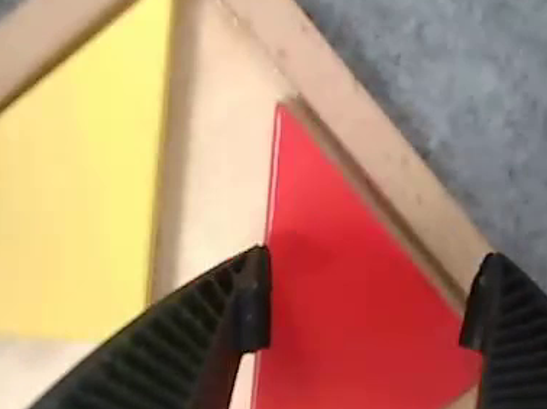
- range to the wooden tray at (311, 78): 5.0 inches
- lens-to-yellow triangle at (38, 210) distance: 5.1 inches
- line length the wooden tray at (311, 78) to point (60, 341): 3.0 inches
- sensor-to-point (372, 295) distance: 5.4 inches
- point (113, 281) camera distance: 5.2 inches
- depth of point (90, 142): 5.0 inches
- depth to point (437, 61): 5.2 inches
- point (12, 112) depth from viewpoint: 4.9 inches
